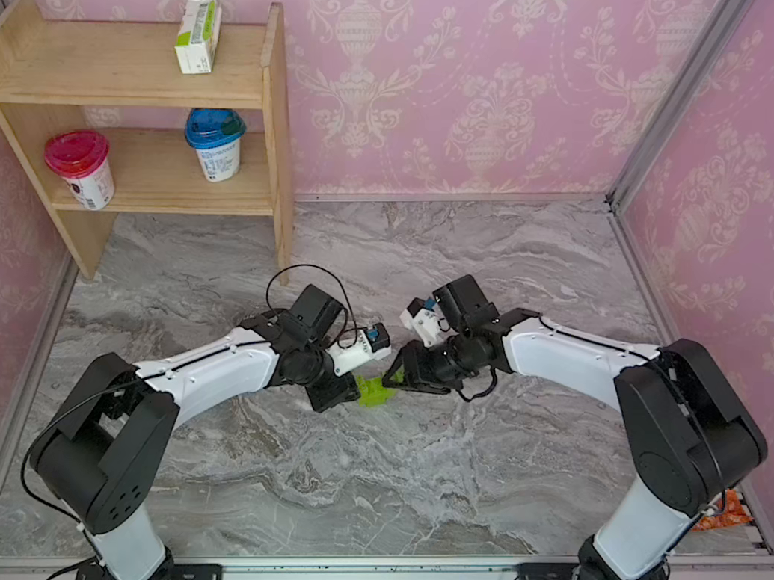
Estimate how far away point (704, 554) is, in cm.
78.7
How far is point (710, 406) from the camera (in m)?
0.51
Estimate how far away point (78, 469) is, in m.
0.47
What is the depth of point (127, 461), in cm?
45.8
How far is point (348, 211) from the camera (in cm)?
121.3
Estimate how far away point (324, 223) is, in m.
1.19
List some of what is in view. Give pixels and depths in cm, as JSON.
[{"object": "blue lid cup", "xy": [217, 143], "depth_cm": 88.1}, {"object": "wooden shelf unit", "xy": [99, 140], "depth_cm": 86.7}, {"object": "orange snack bag", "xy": [730, 517], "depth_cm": 80.1}]
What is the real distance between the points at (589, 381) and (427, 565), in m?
0.40
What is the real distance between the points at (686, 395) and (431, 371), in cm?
34.5
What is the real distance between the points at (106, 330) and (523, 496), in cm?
75.9
